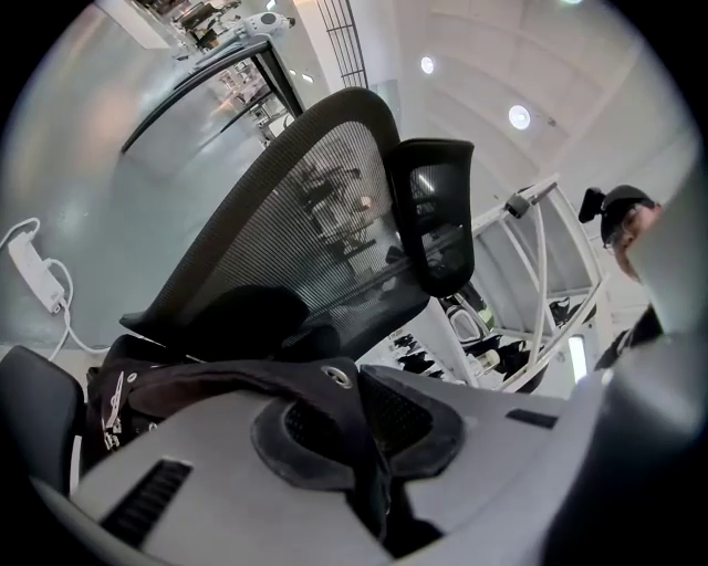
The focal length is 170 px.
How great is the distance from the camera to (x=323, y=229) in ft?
0.75

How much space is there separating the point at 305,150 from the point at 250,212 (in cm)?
9.6

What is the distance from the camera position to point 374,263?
0.32 metres

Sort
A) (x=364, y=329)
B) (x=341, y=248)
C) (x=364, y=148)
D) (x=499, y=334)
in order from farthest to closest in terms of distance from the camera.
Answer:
1. (x=499, y=334)
2. (x=364, y=329)
3. (x=341, y=248)
4. (x=364, y=148)

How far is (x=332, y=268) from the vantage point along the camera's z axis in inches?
10.73

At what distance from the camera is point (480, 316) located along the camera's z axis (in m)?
0.57

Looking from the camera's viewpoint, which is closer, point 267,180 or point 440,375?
point 267,180

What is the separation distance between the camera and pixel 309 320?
302 millimetres

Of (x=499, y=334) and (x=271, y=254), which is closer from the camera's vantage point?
(x=271, y=254)

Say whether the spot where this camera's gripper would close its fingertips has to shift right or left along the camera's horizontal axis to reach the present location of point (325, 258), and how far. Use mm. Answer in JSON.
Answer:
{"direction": "left", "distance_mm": 51}

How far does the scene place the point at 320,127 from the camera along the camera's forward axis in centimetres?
15.2

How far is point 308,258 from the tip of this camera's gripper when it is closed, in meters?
0.17

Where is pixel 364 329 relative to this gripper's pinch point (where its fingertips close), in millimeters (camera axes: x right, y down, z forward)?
(20, 69, 304)

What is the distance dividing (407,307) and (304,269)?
32.2 cm

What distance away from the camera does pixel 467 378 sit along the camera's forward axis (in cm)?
46.0

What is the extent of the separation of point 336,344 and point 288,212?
301 millimetres

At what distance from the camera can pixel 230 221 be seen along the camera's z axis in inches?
6.19

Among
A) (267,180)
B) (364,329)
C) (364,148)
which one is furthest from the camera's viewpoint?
(364,329)

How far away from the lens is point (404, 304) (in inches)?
17.41

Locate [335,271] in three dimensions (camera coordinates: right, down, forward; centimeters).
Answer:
(-3.0, -1.8, 28.0)

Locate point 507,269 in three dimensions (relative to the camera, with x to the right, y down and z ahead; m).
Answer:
(0.717, -0.060, 0.617)

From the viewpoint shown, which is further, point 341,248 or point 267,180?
point 341,248

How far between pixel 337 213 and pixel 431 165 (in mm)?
159

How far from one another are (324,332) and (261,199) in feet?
0.88

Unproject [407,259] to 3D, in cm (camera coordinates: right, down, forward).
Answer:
(12.4, -5.2, 37.0)

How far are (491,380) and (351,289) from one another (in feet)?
2.55

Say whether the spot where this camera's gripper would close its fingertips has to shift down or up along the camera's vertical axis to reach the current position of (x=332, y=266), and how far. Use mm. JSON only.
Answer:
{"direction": "up", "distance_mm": 78}
